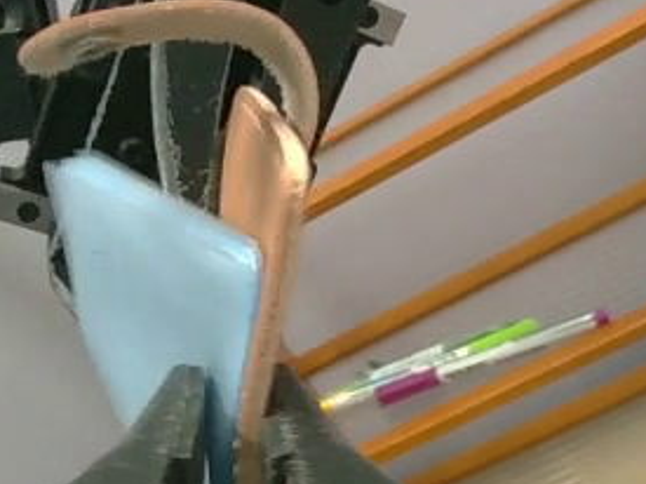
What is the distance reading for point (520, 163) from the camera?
0.648 metres

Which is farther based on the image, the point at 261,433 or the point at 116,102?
the point at 116,102

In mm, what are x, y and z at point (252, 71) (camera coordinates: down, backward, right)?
(-39, -211, -16)

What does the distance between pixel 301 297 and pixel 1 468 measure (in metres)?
0.281

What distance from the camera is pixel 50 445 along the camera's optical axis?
2.327ft

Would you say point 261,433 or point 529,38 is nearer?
point 261,433

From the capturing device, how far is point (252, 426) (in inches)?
4.87

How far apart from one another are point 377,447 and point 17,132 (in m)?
0.303

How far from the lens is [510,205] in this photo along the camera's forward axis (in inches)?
25.79

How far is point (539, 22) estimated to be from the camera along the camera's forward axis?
22.17 inches

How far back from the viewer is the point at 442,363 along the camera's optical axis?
0.550 meters

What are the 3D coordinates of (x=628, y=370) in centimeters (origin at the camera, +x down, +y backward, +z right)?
(9.4, -69.1, 22.2)

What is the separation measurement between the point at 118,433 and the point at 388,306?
0.773 ft

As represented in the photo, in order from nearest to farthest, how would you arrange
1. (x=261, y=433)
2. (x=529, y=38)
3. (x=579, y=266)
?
(x=261, y=433), (x=529, y=38), (x=579, y=266)

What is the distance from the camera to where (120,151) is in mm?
227

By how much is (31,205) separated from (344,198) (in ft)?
0.903

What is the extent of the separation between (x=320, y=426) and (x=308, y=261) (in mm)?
556

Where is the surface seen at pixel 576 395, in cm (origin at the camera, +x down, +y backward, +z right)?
(11.4, -69.5, 18.6)

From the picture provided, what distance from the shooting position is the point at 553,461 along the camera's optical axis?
0.668 m

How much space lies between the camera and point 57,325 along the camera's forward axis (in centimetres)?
67.4

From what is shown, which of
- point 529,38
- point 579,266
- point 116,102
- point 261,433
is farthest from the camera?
point 579,266

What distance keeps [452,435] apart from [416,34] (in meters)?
0.296

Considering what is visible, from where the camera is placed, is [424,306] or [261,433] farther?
[424,306]
